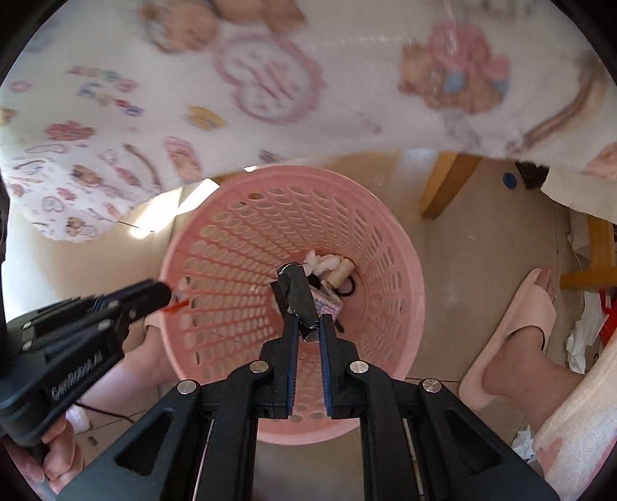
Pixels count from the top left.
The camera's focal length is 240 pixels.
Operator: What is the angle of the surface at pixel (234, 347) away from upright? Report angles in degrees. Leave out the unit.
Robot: 7
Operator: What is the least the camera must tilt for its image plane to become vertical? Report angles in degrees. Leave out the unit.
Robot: 73
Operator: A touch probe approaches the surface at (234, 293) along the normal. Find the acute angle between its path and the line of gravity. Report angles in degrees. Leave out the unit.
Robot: 82
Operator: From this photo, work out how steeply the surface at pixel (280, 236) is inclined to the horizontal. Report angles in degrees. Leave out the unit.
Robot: 83
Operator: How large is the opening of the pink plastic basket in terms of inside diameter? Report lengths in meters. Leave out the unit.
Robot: 0.219
